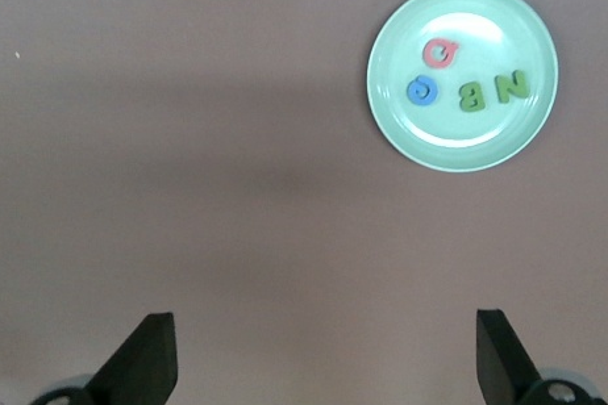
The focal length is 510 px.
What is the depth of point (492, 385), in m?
0.13
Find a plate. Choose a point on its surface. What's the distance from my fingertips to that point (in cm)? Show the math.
Where the fingertips would meet: pixel (326, 320), depth ≈ 16.4 cm
Plate: pixel (463, 63), depth ≈ 54.9 cm
Forward = object depth - fingertip depth = 54.9 - 16.4 = 38.5 cm
Right of the fingertips ≈ 12.3 cm
Down from the fingertips ≈ -13.6 cm
Straight-line distance = √(forward² + right² + down²) = √(38.5² + 12.3² + (-13.6)²) = 42.6 cm
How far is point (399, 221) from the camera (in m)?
0.59
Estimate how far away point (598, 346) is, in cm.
61.5
